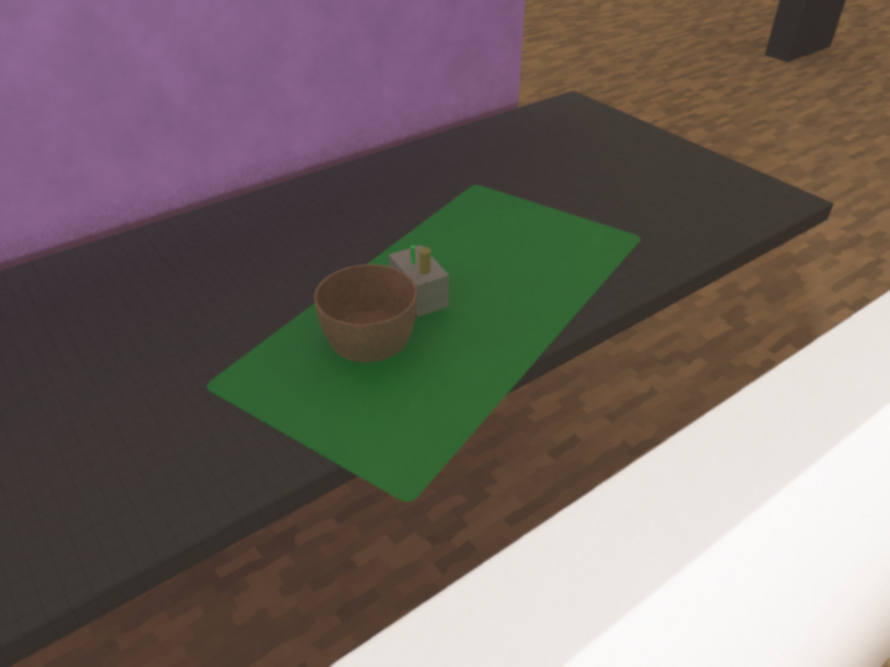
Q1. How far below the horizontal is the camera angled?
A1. around 40°

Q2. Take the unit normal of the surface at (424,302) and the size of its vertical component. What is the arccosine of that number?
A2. around 90°

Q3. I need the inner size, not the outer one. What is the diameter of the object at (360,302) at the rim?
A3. around 10.1 cm

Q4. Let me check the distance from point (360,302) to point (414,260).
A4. around 7.7 cm

